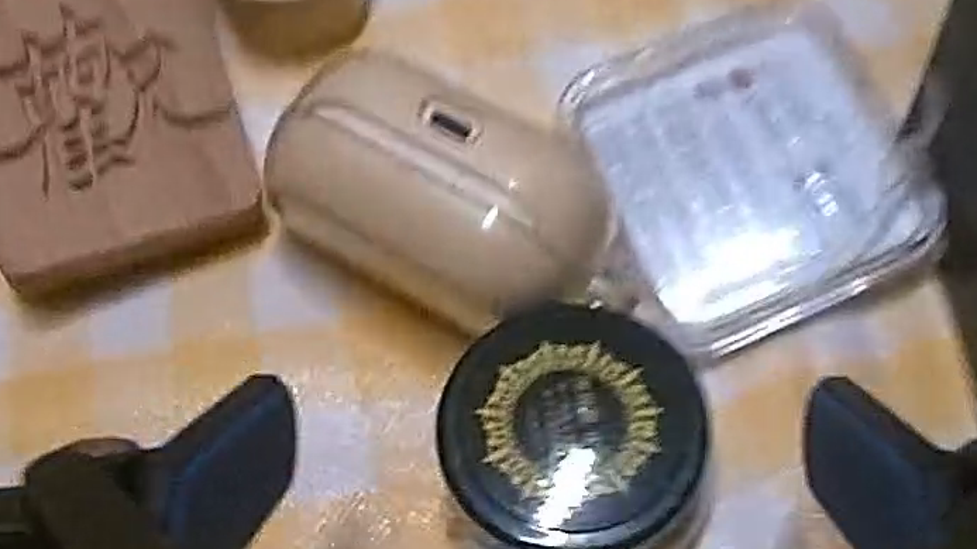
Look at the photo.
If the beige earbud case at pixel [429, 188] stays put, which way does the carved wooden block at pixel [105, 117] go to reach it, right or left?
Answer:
right
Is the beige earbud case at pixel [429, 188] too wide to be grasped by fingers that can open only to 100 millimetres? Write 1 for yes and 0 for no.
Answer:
0
